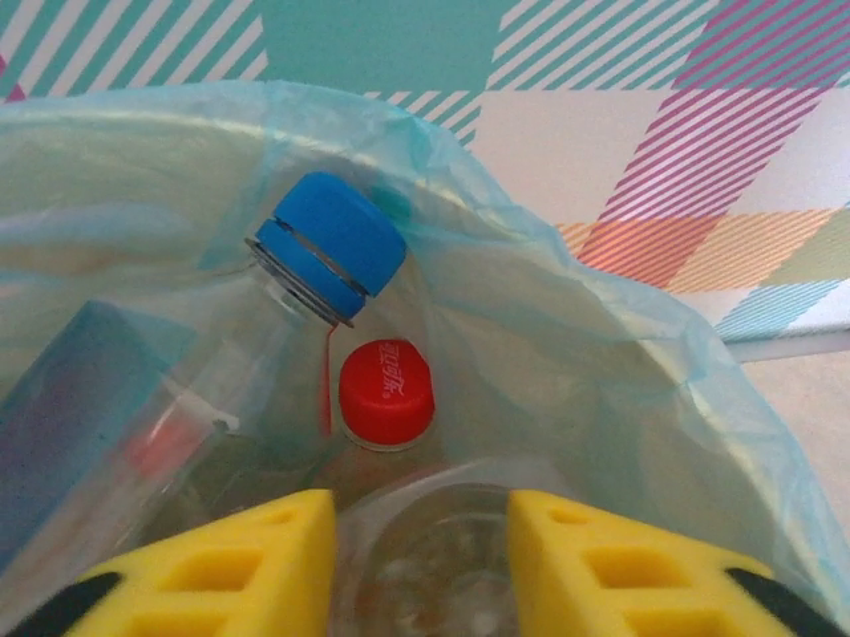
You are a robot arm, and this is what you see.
Query: If the teal bag at column 598, row 345 were dragged vertically to the bottom of the photo, would the bottom-left quarter contain it?
Result: no
Query: Once the photo is flipped left to right, which side of the frame holds the teal bag at column 598, row 345, right or left?
Result: left
